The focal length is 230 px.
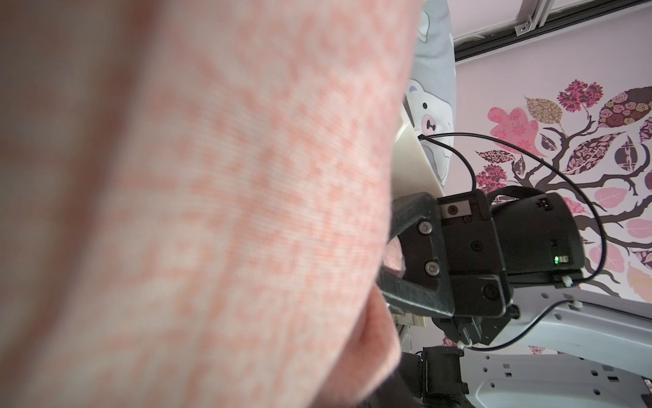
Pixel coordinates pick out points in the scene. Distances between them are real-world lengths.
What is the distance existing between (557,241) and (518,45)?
2.562 ft

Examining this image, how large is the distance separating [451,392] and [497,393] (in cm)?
6.6

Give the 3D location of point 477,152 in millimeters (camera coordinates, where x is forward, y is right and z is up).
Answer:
(675, 446, 130)

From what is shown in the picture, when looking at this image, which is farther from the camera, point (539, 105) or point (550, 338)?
point (539, 105)

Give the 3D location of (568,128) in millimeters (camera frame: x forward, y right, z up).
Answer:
(586, 625, 172)

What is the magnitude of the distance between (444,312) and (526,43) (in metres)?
0.884

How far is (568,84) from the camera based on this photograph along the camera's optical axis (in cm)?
60.0

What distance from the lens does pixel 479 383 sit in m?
0.344

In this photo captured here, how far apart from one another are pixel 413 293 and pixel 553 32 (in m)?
0.904

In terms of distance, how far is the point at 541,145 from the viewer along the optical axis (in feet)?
1.988

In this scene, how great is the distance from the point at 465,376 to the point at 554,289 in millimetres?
221

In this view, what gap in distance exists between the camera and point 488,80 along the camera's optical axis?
0.691 m

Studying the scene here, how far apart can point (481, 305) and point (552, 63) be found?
0.838m

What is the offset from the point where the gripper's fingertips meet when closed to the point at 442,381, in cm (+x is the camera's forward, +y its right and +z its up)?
(28.4, 19.2, -23.5)

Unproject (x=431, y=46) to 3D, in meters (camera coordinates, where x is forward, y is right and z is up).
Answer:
(0.270, 0.124, 0.170)

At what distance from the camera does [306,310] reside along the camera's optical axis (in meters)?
0.054

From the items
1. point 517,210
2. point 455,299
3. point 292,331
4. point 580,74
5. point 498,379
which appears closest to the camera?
point 292,331

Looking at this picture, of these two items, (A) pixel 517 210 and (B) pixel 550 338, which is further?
(B) pixel 550 338

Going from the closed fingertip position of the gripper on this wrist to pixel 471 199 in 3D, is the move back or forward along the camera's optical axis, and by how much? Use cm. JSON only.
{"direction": "forward", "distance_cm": 5.0}

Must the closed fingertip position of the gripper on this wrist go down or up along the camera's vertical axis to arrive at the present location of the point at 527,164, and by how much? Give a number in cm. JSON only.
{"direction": "up", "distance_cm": 13.8}

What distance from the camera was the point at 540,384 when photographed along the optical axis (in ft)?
0.987

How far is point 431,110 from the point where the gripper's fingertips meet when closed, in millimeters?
241

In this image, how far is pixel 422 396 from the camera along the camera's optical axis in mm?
402

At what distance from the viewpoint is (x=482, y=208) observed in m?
0.140

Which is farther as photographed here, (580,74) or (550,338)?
(580,74)

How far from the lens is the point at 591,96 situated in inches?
22.62

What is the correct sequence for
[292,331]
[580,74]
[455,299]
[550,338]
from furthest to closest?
[580,74] > [550,338] > [455,299] > [292,331]
